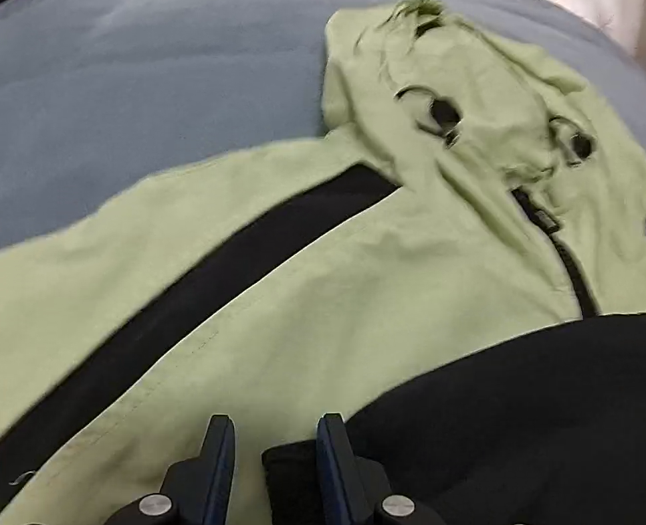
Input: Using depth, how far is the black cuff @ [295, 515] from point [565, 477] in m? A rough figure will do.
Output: 0.09
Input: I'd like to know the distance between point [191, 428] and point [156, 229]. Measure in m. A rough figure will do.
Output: 0.08
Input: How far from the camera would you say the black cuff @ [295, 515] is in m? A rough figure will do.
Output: 0.10
